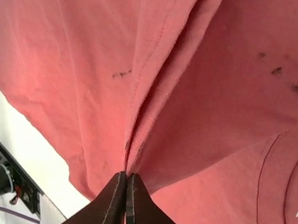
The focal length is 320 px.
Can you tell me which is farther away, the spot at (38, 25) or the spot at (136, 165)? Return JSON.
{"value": "spot at (38, 25)"}
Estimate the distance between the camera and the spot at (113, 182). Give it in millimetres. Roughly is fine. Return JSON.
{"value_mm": 127}
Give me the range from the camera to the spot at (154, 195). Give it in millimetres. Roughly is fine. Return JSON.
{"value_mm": 336}
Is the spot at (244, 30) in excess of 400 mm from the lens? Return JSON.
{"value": false}
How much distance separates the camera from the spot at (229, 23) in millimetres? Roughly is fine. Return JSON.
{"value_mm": 207}
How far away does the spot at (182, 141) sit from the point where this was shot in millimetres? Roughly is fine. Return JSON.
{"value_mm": 181}
